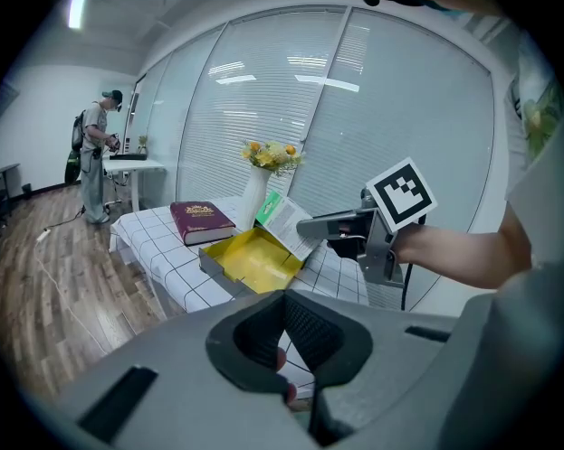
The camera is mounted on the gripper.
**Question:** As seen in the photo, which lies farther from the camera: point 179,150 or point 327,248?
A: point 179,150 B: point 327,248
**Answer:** A

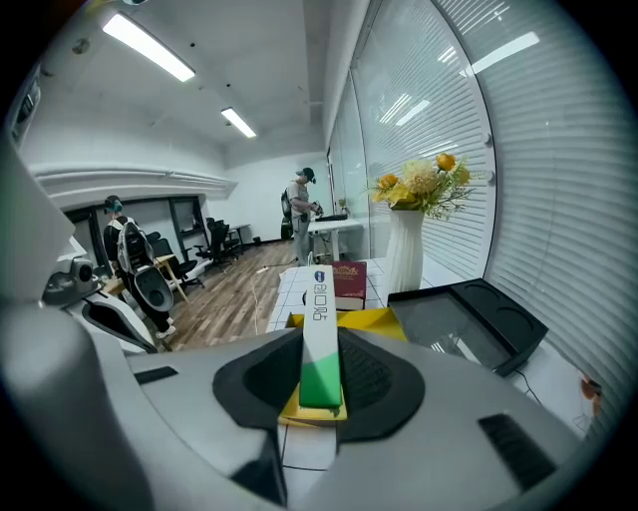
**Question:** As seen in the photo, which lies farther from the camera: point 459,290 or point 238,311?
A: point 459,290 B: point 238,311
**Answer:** B

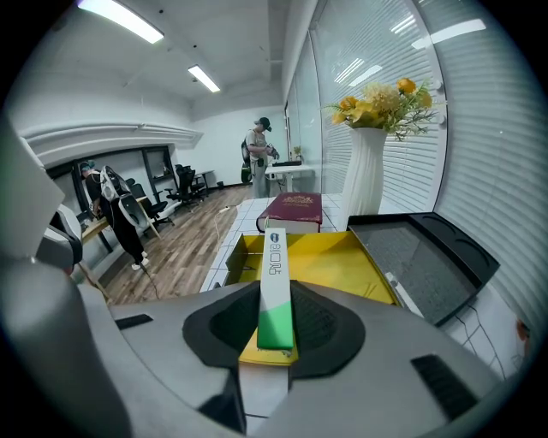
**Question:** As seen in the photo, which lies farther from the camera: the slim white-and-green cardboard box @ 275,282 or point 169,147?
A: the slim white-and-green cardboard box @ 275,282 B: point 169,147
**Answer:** B

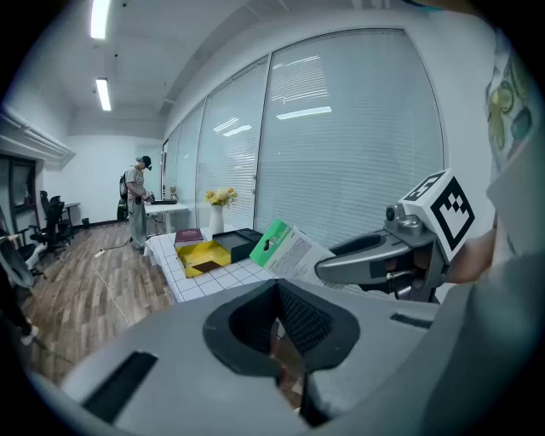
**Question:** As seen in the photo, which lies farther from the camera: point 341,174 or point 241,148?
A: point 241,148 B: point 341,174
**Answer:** A

